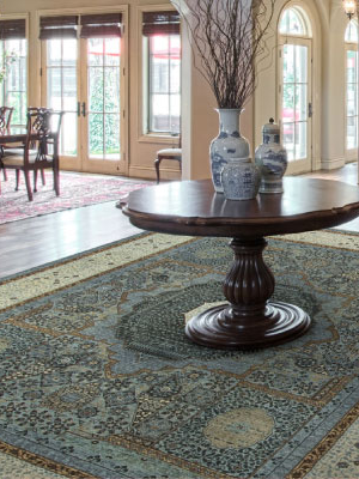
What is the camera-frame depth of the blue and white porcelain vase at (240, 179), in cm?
395.9
